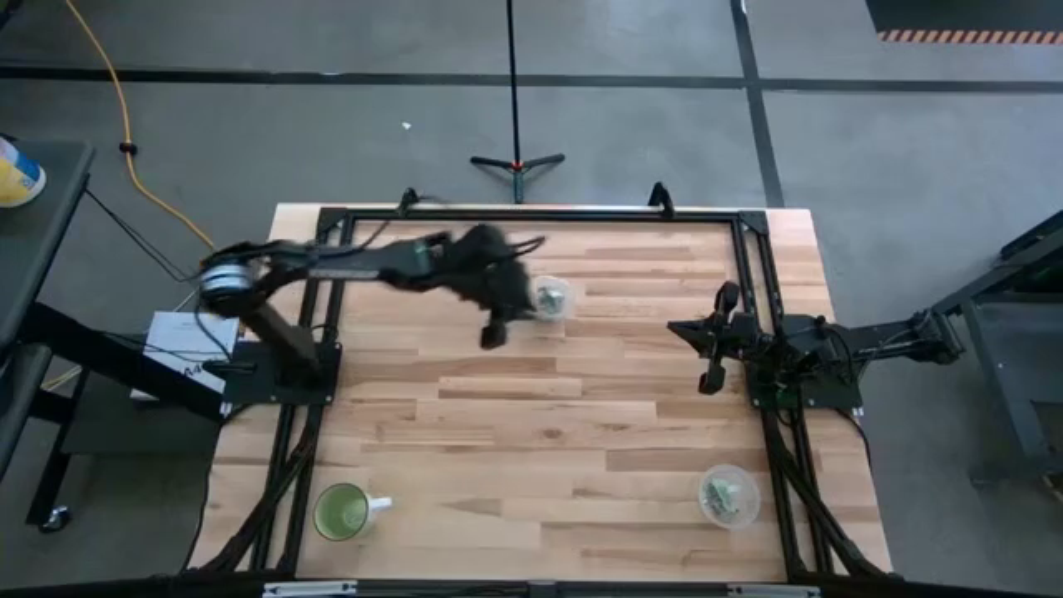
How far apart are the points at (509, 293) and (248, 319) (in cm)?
38.3
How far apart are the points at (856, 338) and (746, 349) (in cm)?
21.2
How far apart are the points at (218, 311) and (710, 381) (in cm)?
71.1
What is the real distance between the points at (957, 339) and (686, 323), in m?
0.469
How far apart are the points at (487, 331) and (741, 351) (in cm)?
39.7
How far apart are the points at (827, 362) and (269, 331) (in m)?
0.871
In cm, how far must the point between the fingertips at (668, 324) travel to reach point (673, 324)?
0.9
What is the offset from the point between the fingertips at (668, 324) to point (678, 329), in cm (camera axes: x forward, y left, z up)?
-1.2, -1.4, -0.8
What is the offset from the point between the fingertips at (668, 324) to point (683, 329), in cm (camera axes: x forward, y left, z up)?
-1.4, -2.2, -0.8
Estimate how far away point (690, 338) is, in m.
0.891
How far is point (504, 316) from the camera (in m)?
0.879
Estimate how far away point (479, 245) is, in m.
0.776
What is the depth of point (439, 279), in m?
0.784
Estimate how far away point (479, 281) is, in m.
0.851
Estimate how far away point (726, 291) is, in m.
0.885
